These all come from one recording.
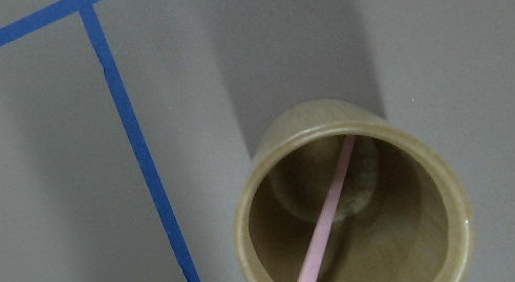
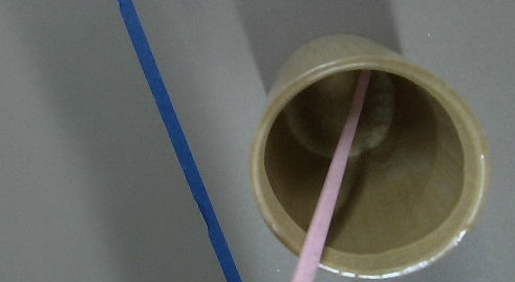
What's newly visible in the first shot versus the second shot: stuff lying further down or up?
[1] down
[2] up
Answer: [2]
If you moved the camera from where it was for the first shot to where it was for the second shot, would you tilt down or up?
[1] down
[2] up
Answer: [1]
